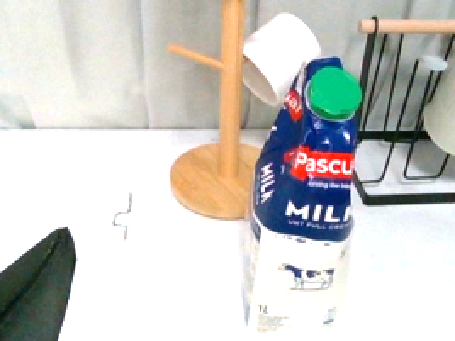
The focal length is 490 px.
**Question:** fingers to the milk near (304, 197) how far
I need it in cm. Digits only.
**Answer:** 18.4

